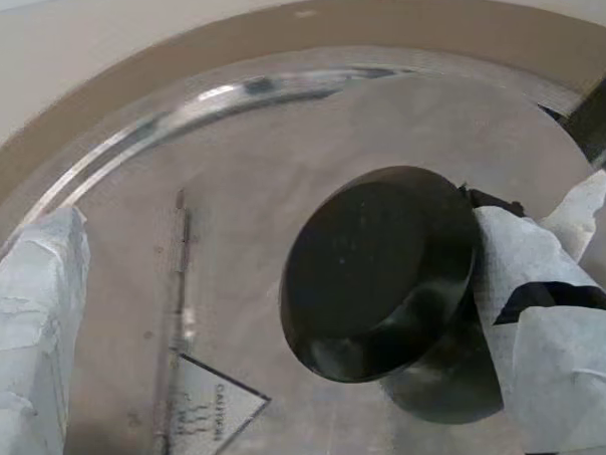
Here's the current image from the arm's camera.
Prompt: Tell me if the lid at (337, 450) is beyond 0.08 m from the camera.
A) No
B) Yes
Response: B

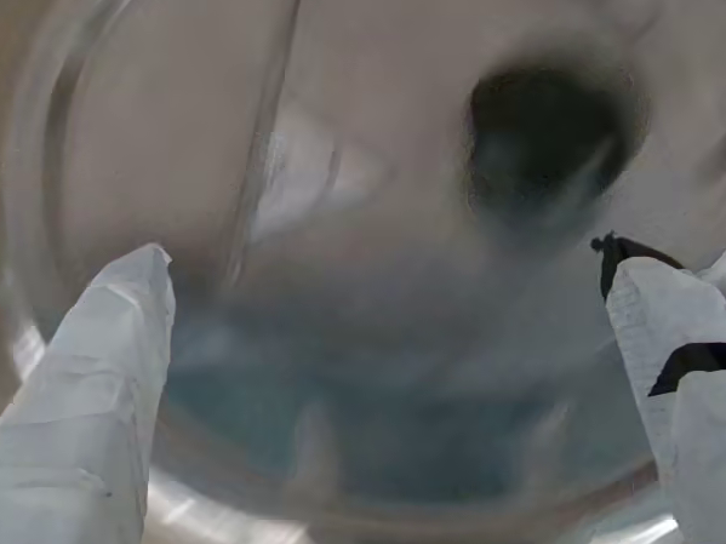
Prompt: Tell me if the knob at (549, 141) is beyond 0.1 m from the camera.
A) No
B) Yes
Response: B

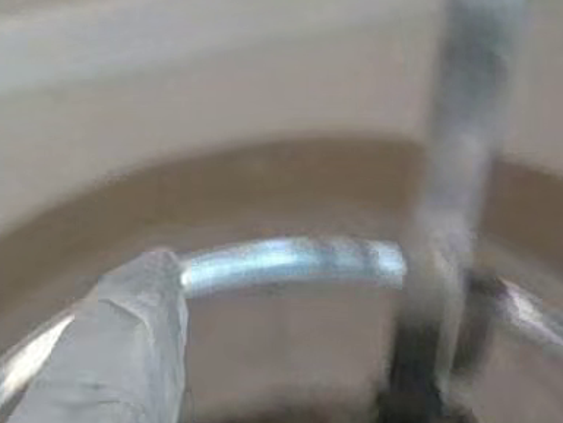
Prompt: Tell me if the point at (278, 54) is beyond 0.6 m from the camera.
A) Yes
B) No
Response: B

